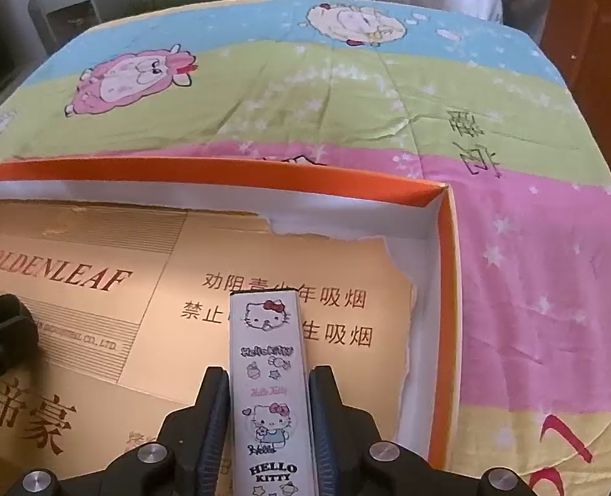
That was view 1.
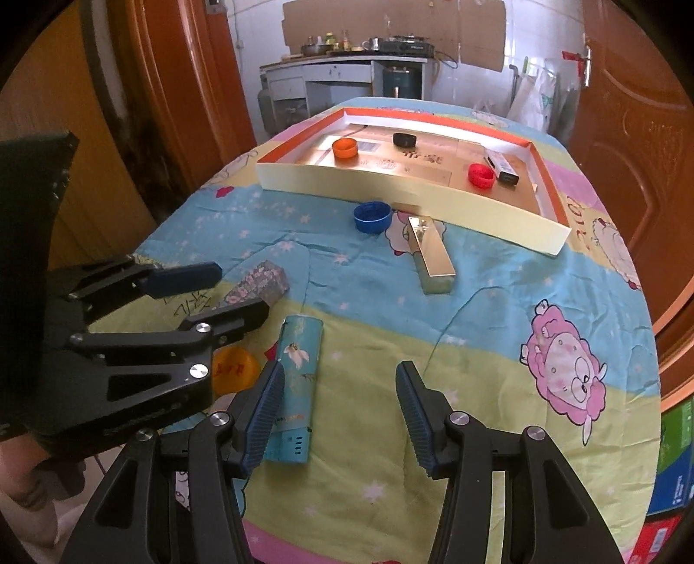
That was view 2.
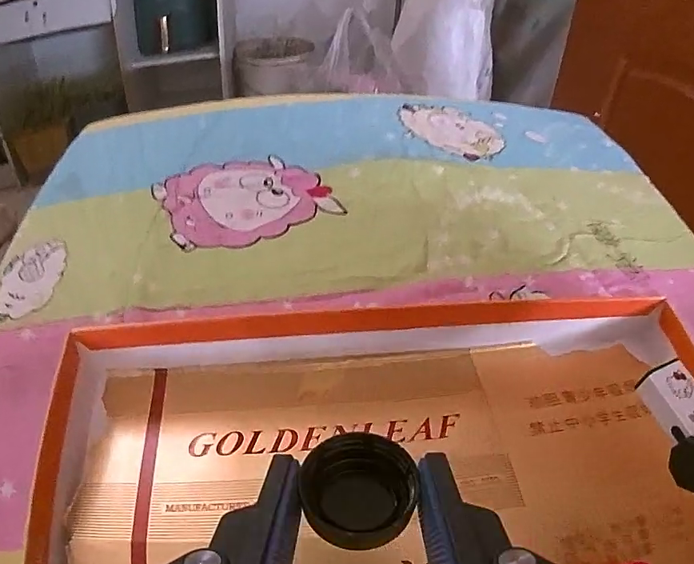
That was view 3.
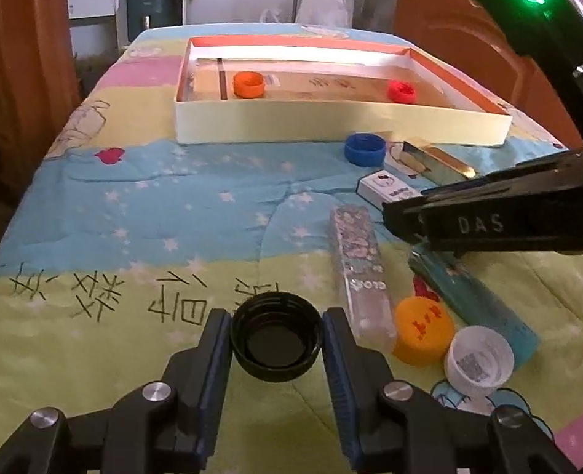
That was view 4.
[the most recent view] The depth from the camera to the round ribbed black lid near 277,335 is 11.9 centimetres.
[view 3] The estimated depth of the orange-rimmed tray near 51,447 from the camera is 16.1 centimetres.
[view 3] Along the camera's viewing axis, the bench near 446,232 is 30.6 centimetres out.
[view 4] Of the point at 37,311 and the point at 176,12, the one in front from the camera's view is the point at 37,311.
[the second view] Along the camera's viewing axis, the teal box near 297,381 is 12.9 centimetres out.
